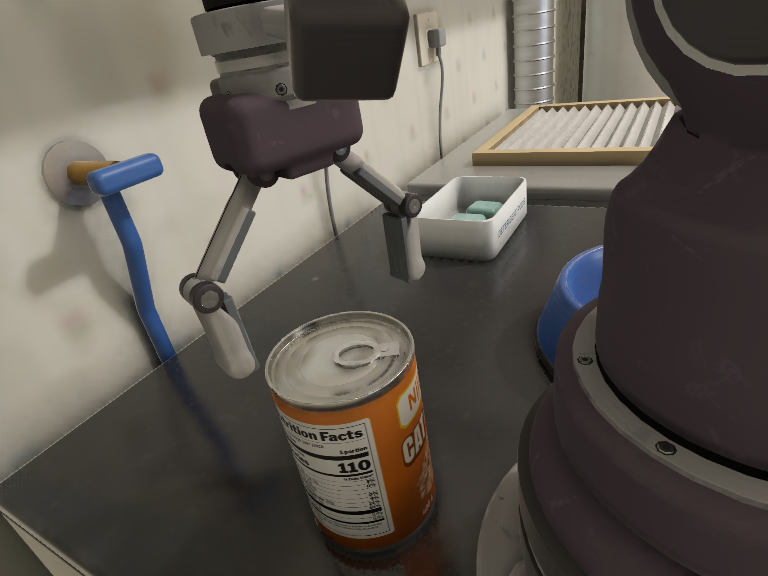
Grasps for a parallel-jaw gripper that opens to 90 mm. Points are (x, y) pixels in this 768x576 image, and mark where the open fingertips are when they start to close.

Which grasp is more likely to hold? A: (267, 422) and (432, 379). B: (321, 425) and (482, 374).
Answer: A

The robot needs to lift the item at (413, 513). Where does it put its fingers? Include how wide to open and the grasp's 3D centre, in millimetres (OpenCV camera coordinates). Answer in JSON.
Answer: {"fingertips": [[266, 422], [432, 377]], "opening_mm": 90, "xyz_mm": [-17, 59, 254]}

